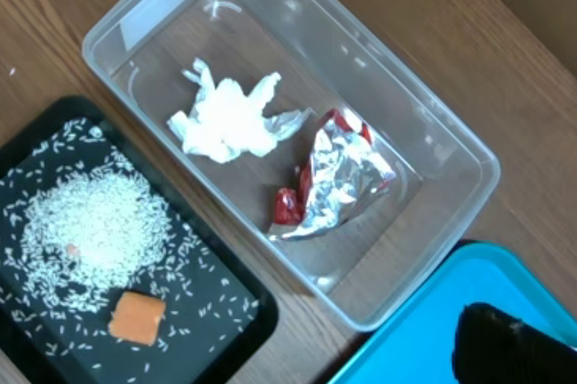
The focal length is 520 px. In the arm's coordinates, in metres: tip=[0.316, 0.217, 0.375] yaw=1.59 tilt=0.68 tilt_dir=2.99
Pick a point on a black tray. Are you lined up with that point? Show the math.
Black tray: pixel (168, 381)
Spot straight below the gripper: (154, 263)
Gap right in the image ≈ 0.015 m
Gap up in the image ≈ -0.100 m
Image right, in the arm's axes = (cos(yaw), sin(yaw)) = (cos(1.59), sin(1.59)) = (-0.019, 1.000)
Image up, in the arm's axes = (-sin(yaw), cos(yaw)) = (-1.000, -0.019)
Move = gap right · image right + gap up · image up = 0.015 · (-0.019, 1.000) + (-0.100) · (-1.000, -0.019) = (0.100, 0.017) m
Target = tip + move = (0.316, 0.217) + (0.100, 0.017) = (0.416, 0.234) m
Distance to move = √(0.100² + 0.017²) = 0.101 m
Lined up (within 0.02 m)? 0.101 ≥ 0.02, so no
